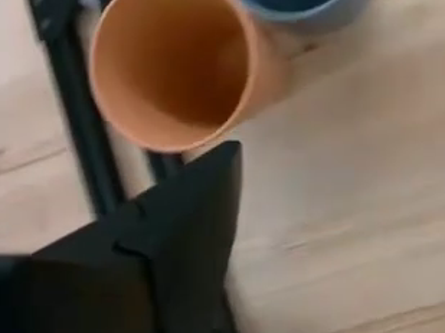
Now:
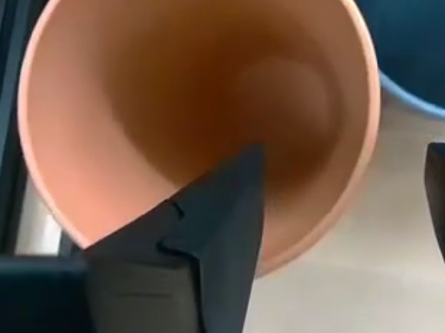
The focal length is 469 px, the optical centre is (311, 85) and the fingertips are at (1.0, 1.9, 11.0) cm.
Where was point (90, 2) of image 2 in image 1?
[107, 61]
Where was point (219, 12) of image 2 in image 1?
[179, 26]
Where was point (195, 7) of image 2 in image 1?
[164, 30]
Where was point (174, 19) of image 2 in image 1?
[157, 41]
